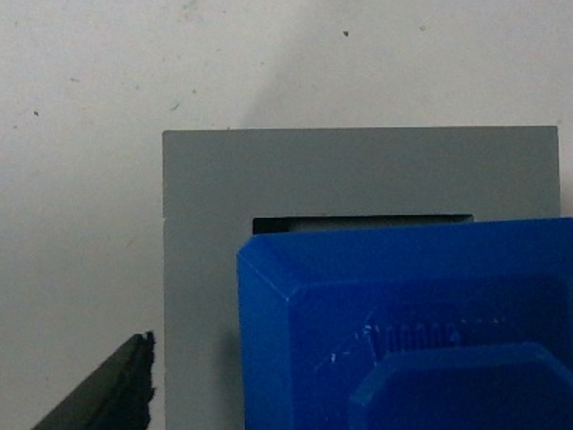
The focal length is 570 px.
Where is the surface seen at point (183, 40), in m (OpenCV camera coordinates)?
(-0.038, -0.065, 0.208)

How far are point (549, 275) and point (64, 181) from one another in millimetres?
180

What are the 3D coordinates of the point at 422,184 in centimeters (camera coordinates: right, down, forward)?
(3.1, -0.7, 12.7)

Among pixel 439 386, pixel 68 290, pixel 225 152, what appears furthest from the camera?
pixel 68 290

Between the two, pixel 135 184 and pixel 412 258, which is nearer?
pixel 412 258

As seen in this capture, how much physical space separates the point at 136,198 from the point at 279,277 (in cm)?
14.7

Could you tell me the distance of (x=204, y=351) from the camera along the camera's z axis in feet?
0.417

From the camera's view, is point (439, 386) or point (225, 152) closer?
point (439, 386)

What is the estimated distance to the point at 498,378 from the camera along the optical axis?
0.200 ft

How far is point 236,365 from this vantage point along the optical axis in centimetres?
12.7

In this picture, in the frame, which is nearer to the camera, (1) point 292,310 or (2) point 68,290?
(1) point 292,310

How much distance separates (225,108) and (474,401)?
0.164 metres

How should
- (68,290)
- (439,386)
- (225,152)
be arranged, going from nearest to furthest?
(439,386), (225,152), (68,290)

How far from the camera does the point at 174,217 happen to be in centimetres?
12.8

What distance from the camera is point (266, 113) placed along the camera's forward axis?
0.208m

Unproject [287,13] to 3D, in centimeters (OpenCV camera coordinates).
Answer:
(0.1, -7.5, 20.9)

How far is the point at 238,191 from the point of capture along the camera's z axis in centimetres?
12.7

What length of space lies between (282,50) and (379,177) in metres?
0.100

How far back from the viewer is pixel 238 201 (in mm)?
127

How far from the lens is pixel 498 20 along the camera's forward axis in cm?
21.0

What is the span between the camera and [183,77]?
208 millimetres

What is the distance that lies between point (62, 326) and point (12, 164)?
2.44 inches

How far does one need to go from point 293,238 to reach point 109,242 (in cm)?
14.6
